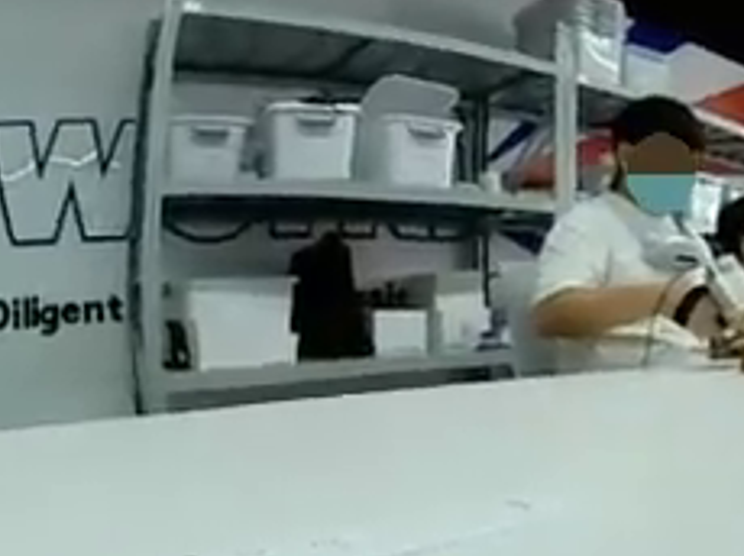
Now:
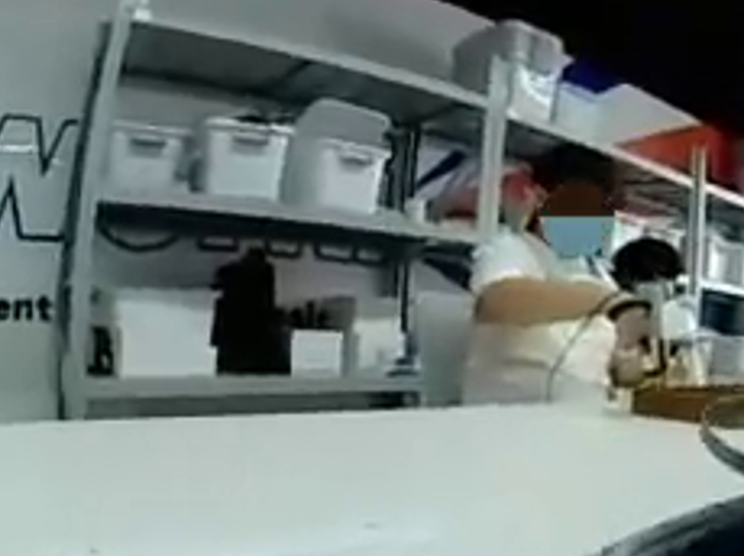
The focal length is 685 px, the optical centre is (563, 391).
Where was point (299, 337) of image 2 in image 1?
[381, 318]
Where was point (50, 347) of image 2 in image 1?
[123, 345]
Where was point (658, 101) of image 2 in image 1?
[723, 59]
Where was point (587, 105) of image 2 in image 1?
[655, 66]
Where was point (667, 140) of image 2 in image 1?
[738, 97]
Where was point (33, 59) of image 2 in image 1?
[82, 63]
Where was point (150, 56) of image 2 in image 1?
[203, 48]
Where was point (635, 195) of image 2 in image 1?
[712, 154]
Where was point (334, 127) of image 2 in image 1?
[401, 103]
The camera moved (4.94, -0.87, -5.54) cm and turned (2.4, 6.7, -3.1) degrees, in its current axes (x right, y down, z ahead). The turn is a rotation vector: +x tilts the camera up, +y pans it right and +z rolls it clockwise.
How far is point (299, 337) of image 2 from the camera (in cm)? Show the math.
In image 1: (381, 318)
Lens distortion: too large to triangulate
Depth ≈ 245.9 cm
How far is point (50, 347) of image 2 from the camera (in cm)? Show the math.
In image 1: (123, 345)
Lens distortion: too large to triangulate
Depth ≈ 199.4 cm
